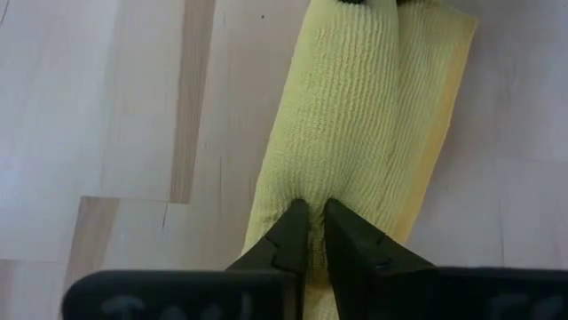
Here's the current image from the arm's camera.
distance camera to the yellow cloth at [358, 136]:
11.0 cm
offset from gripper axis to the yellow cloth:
Right 1.8 cm, up 2.6 cm
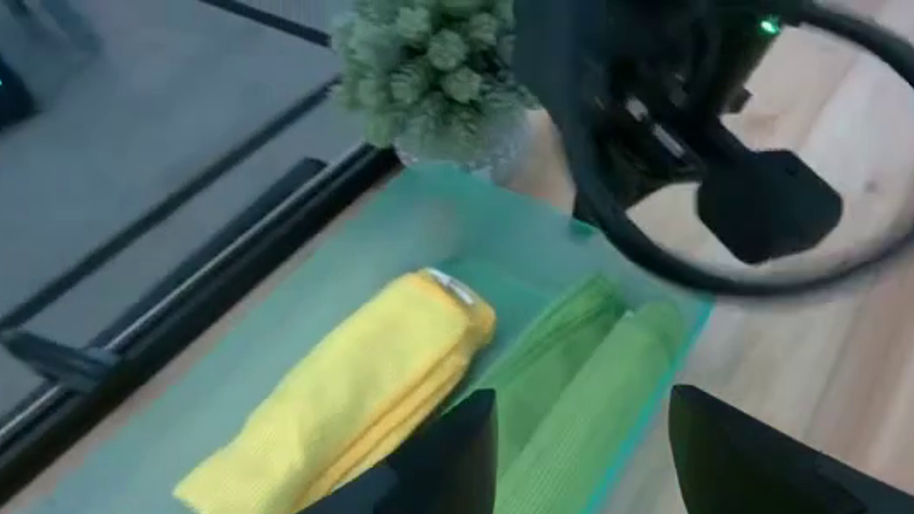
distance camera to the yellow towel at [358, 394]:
26.8 cm
